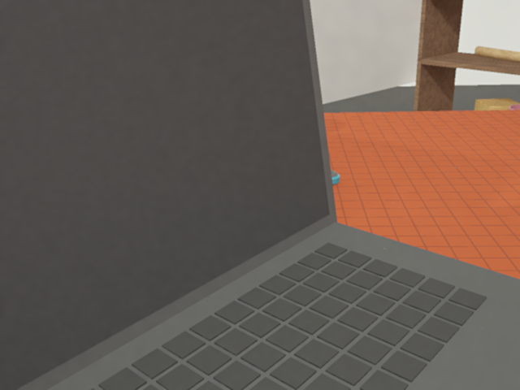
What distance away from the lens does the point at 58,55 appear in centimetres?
25.3

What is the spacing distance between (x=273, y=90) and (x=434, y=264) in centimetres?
15.3

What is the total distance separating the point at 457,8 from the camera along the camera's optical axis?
156.2cm

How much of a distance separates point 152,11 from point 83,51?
4.7cm

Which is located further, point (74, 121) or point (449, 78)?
point (449, 78)

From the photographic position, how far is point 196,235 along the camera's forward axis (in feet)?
1.05

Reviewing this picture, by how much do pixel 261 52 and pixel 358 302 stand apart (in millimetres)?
164

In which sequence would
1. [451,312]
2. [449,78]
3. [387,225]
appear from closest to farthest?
[451,312] → [387,225] → [449,78]

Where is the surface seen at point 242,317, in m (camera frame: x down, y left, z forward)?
(0.068, 0.010, 0.309)

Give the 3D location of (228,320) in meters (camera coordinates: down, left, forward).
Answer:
(0.069, 0.017, 0.307)

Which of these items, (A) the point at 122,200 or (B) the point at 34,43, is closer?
(B) the point at 34,43

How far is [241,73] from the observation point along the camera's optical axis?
13.36 inches

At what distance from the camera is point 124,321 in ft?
0.95

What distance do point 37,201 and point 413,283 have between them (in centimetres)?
21.8

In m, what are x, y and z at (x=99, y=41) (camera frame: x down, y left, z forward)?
(-0.074, 0.077, 0.268)

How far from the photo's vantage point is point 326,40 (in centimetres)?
403.2

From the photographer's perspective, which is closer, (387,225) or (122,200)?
(122,200)

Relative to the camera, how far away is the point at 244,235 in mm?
351

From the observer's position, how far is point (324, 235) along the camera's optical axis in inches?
15.89

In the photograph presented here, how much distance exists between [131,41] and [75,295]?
12.8cm

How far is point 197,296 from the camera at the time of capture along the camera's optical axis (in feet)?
1.07

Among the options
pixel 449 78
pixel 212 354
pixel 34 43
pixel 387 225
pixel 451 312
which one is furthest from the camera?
pixel 449 78

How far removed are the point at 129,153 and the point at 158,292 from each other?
7.7 cm
